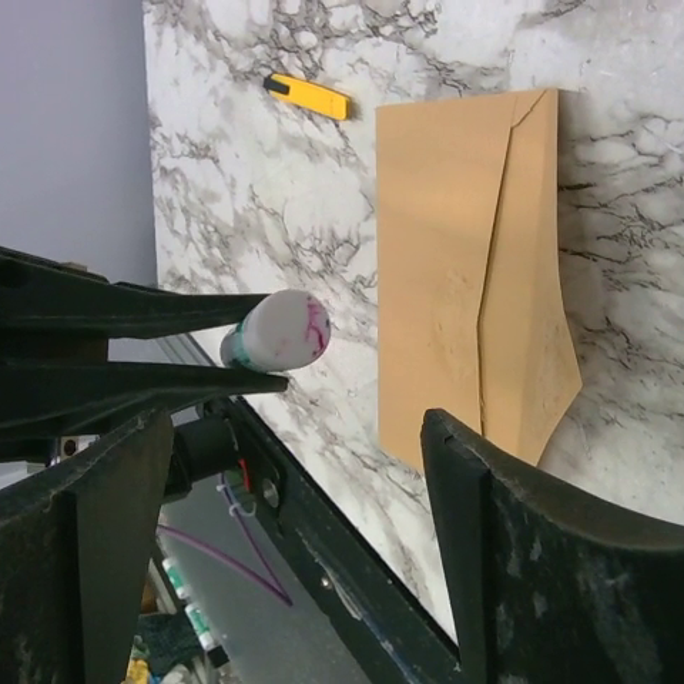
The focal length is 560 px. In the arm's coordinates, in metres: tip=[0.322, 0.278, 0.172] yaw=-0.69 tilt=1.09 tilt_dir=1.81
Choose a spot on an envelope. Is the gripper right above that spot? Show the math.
Envelope: at (475, 342)
Going straight down, the gripper lands at: (621, 323)
Error right in the image ~ -0.073 m
Error up in the image ~ -0.026 m
Image right, in the arm's axes = (cos(yaw), sin(yaw)) = (cos(-0.69), sin(-0.69)) = (0.771, -0.637)
Image up, in the arm's axes = (-sin(yaw), cos(yaw)) = (0.637, 0.771)
Move = error right * image right + error up * image up = -0.073 * (0.771, -0.637) + (-0.026) * (0.637, 0.771) = (-0.073, 0.026) m
Target = tip + move = (0.322, 0.278) + (-0.073, 0.026) = (0.249, 0.304) m
Distance to move = sqrt((-0.073)**2 + 0.026**2) = 0.077 m
Lined up (within 0.02 m)? 0.077 >= 0.02, so no
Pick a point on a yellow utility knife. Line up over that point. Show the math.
Yellow utility knife: at (294, 91)
Going straight down, the gripper lands at: (621, 323)
Error right in the image ~ -0.230 m
Error up in the image ~ 0.112 m
Image right, in the arm's axes = (cos(yaw), sin(yaw)) = (cos(-0.69), sin(-0.69)) = (0.771, -0.637)
Image up, in the arm's axes = (-sin(yaw), cos(yaw)) = (0.637, 0.771)
Move = error right * image right + error up * image up = -0.230 * (0.771, -0.637) + 0.112 * (0.637, 0.771) = (-0.106, 0.233) m
Target = tip + move = (0.322, 0.278) + (-0.106, 0.233) = (0.216, 0.511) m
Distance to move = sqrt((-0.106)**2 + 0.233**2) = 0.256 m
Lined up before the move (within 0.02 m)? 0.256 >= 0.02, so no
